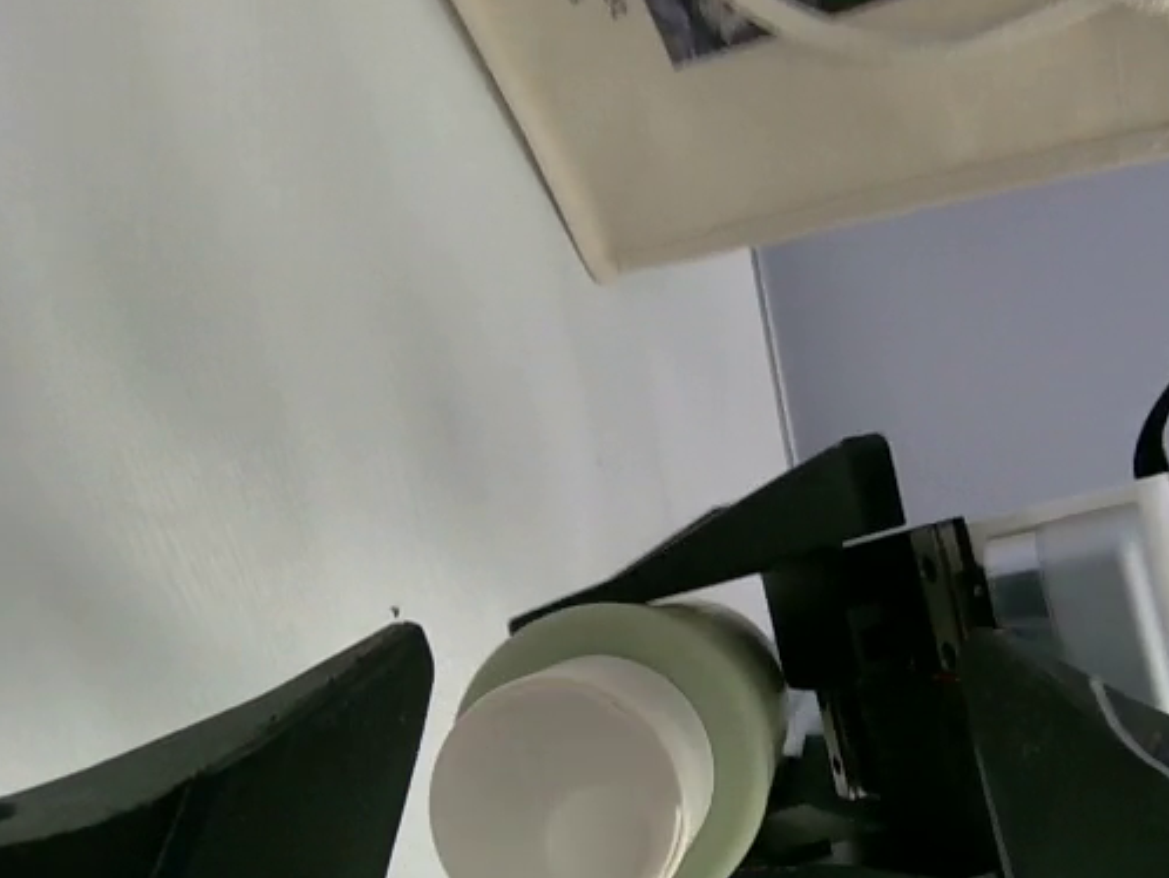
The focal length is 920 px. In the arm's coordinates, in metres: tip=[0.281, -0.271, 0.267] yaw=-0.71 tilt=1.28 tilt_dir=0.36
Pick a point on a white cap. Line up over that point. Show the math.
White cap: pixel (609, 787)
Going straight down, the gripper lands at: (6, 644)
Gap right in the image ≈ -0.009 m (as if seen from straight overhead; perspective puts the point's pixel right of the landing spot)
Gap up in the image ≈ -0.021 m
Image right, in the arm's axes = (cos(yaw), sin(yaw)) = (cos(-0.71), sin(-0.71)) = (0.758, -0.652)
Image up, in the arm's axes = (-sin(yaw), cos(yaw)) = (0.652, 0.758)
Move = gap right × image right + gap up × image up = -0.009 × (0.758, -0.652) + (-0.021) × (0.652, 0.758) = (-0.021, -0.010) m
New position = tip + move = (0.281, -0.271) + (-0.021, -0.010) = (0.260, -0.281) m
Length of the move = √((-0.021)² + (-0.010)²) = 0.023 m
Lined up before the move (within 0.02 m)? 0.023 ≥ 0.02, so no
